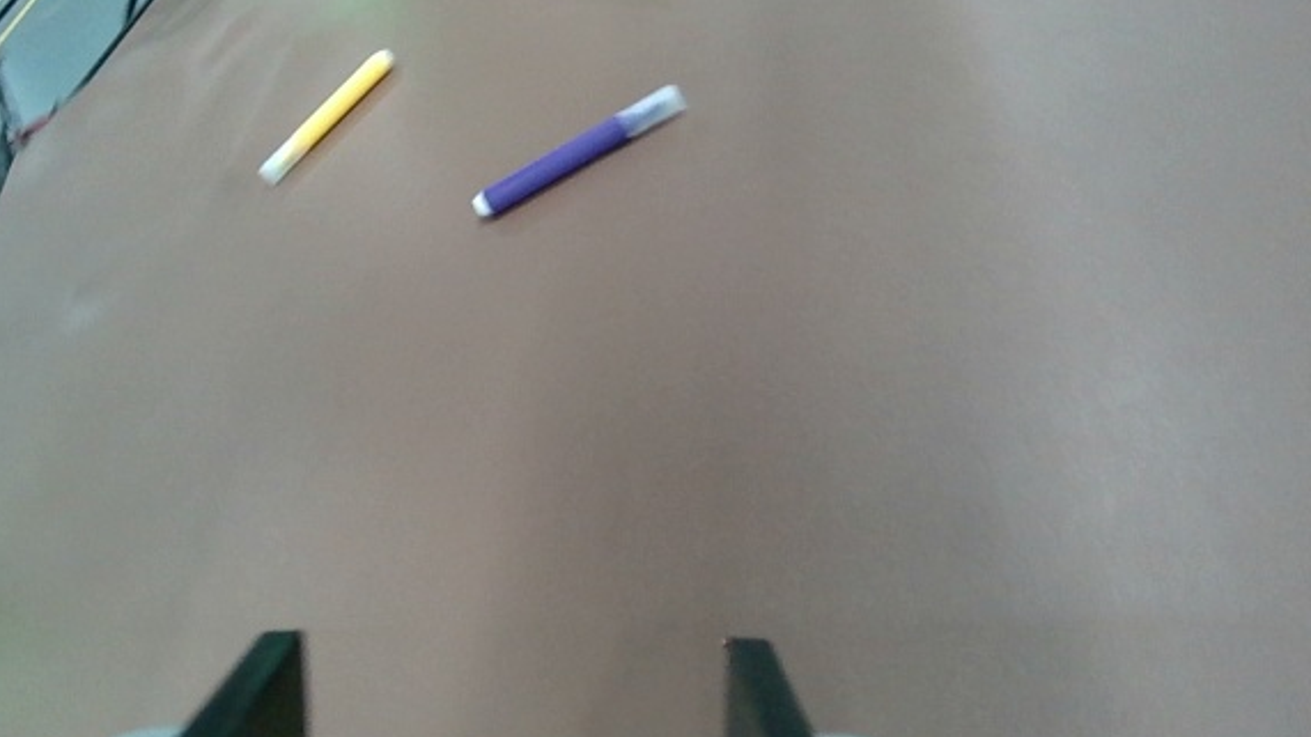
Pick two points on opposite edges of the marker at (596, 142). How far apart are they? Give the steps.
Physical span: about 13.3 cm
Edges: (477, 210), (680, 95)
Apparent span = sqrt((680 - 477)^2 + (210 - 95)^2) = 233 px
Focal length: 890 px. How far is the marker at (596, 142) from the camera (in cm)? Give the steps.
Distance from the camera = focal length * physical span / apparent span = 890 * 13.3 / 233 = 50.8 cm
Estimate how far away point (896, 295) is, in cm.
36.9
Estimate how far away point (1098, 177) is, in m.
0.361
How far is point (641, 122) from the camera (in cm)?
50.1
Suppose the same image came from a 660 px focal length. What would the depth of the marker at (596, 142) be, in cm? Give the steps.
Distance from the camera = focal length * physical span / apparent span = 660 * 13.3 / 233 = 37.7 cm
